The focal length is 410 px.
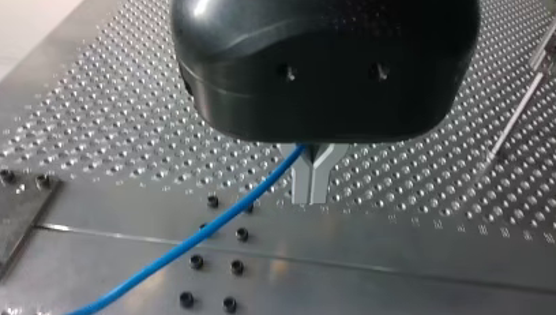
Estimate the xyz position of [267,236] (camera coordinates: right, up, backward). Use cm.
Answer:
(-0.8, -6.4, -33.3)

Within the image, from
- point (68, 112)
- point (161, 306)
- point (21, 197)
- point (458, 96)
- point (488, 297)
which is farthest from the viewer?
point (458, 96)

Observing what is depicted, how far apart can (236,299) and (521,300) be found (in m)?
0.216

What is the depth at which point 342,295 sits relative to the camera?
0.300 meters

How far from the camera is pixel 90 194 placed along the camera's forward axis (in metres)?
0.348

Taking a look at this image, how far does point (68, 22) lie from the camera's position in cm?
55.7

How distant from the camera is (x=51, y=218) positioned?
12.82 inches

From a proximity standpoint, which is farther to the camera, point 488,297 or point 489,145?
point 489,145

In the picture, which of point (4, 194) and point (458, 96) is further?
point (458, 96)

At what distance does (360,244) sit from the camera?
0.336 m

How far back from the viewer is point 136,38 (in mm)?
545

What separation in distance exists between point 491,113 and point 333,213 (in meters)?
0.271

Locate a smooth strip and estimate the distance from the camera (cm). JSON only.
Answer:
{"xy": [397, 247], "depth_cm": 33.8}

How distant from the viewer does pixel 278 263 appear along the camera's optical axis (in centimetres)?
31.5

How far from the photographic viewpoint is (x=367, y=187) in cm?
38.6

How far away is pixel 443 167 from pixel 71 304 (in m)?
0.348

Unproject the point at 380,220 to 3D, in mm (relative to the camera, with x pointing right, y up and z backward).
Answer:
(89, -55, -358)

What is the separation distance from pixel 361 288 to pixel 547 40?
26.1 centimetres
